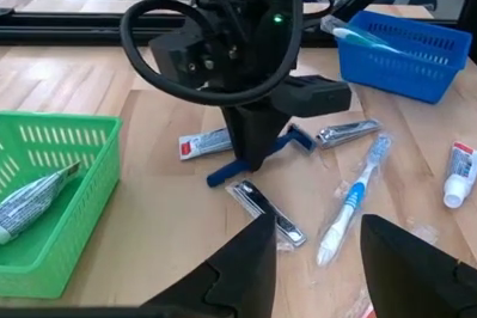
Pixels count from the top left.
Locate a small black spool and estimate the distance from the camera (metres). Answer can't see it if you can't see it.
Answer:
can't see it
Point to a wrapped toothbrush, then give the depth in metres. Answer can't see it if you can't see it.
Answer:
352,193, 0.34 meters
